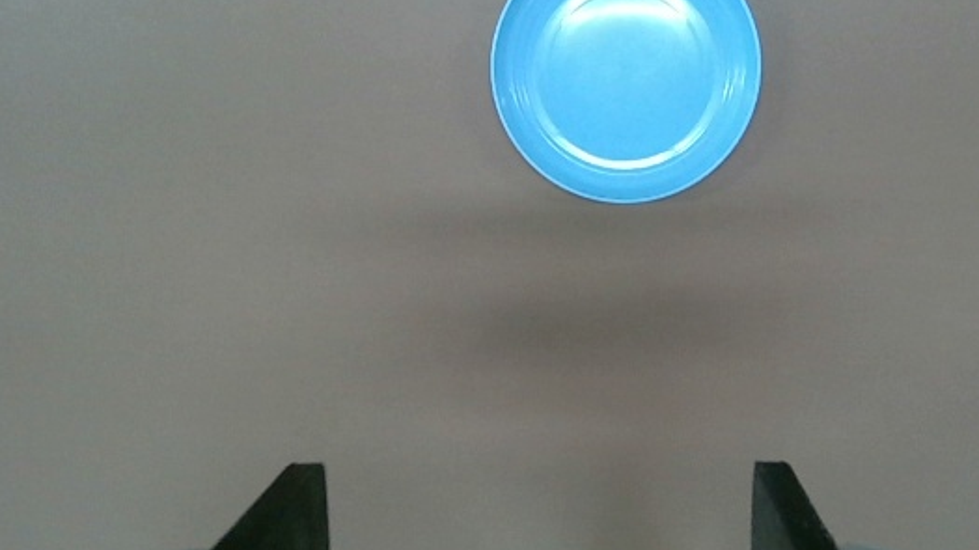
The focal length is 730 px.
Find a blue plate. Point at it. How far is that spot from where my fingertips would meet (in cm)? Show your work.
Where the fingertips would meet: pixel (542, 478), depth: about 16.4 cm
Blue plate: pixel (625, 56), depth: about 54.4 cm
Ahead = object depth - fingertip depth = 54.4 - 16.4 = 38.0 cm
Right of the fingertips: about 3.9 cm
Down from the fingertips: about -17.4 cm
Distance = sqrt(ahead^2 + right^2 + down^2) = sqrt(38.0^2 + 3.9^2 + (-17.4)^2) = 42.0 cm
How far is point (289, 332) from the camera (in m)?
0.609
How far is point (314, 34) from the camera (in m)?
0.553
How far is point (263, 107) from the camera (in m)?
0.568
